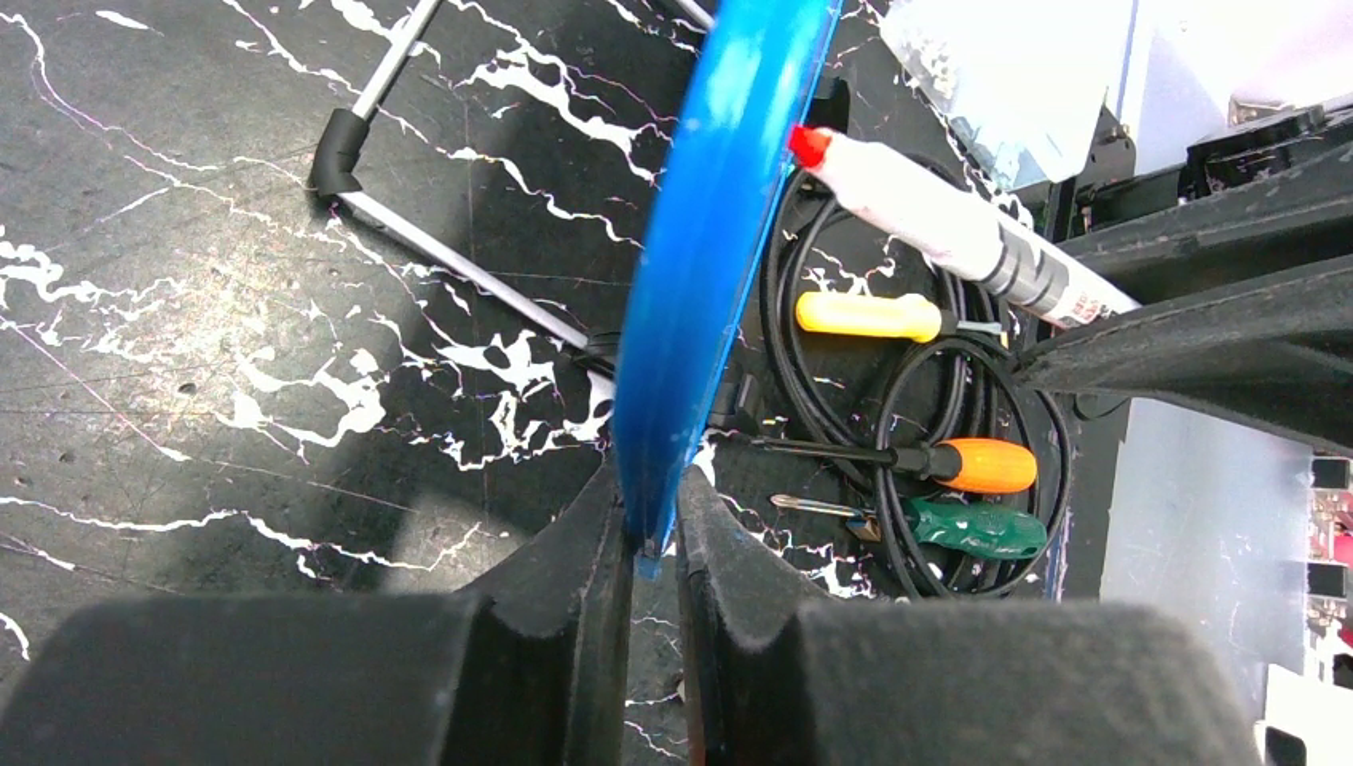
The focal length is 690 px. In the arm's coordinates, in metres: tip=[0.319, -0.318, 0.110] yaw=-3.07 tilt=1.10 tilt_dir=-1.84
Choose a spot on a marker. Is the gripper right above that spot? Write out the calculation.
Marker: pixel (978, 246)
Spot straight below the gripper: (498, 472)
Gap right in the picture ≈ 0.000 m
Gap up in the picture ≈ 0.029 m
Picture right, in the arm's axes = (cos(yaw), sin(yaw)) = (cos(-3.07), sin(-3.07)) = (-0.997, -0.072)
Picture up, in the arm's axes = (-sin(yaw), cos(yaw)) = (0.072, -0.997)
Move = gap right × picture right + gap up × picture up = 0.000 × (-0.997, -0.072) + 0.029 × (0.072, -0.997) = (0.002, -0.029) m
Goal = tip + move = (0.319, -0.318) + (0.002, -0.029) = (0.321, -0.347) m
Distance to move = √(0.002² + (-0.029)²) = 0.029 m
Lined up (within 0.02 m)? 0.029 ≥ 0.02, so no
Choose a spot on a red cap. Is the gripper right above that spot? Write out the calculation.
Red cap: pixel (809, 139)
Spot straight below the gripper: (498, 472)
Gap right in the picture ≈ -0.031 m (measured in the arm's xy plane; from this camera angle, the point appears right of the landing spot)
Gap up in the picture ≈ 0.034 m
Picture right, in the arm's axes = (cos(yaw), sin(yaw)) = (cos(-3.07), sin(-3.07)) = (-0.997, -0.072)
Picture up, in the arm's axes = (-sin(yaw), cos(yaw)) = (0.072, -0.997)
Move = gap right × picture right + gap up × picture up = -0.031 × (-0.997, -0.072) + 0.034 × (0.072, -0.997) = (0.033, -0.032) m
Goal = tip + move = (0.319, -0.318) + (0.033, -0.032) = (0.352, -0.350) m
Distance to move = √(0.033² + (-0.032)²) = 0.046 m
Lined up (within 0.02 m)? 0.046 ≥ 0.02, so no
